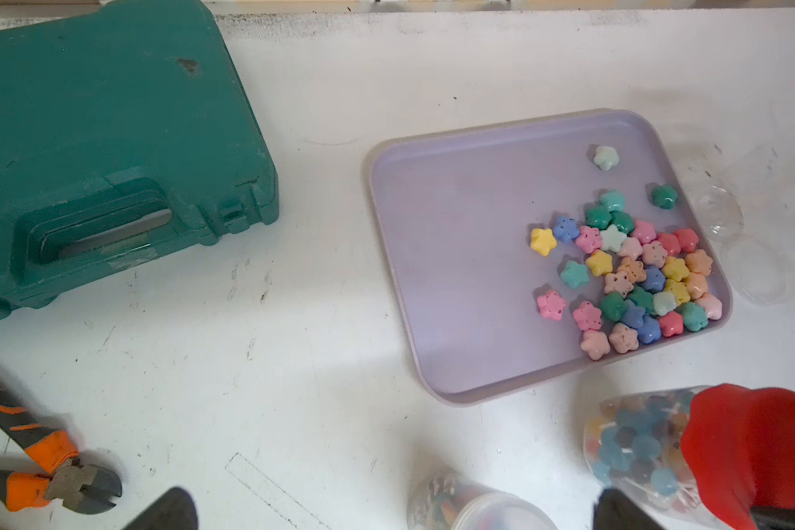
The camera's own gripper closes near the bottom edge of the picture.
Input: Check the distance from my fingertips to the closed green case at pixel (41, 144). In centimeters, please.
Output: 32.3 centimeters
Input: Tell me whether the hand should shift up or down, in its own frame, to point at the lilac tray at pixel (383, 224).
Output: down
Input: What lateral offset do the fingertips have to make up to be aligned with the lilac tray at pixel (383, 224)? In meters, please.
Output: left by 0.011 meters
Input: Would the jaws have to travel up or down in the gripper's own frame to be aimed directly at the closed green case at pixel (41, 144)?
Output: up
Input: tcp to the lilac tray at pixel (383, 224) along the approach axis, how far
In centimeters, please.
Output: 26.8 centimeters
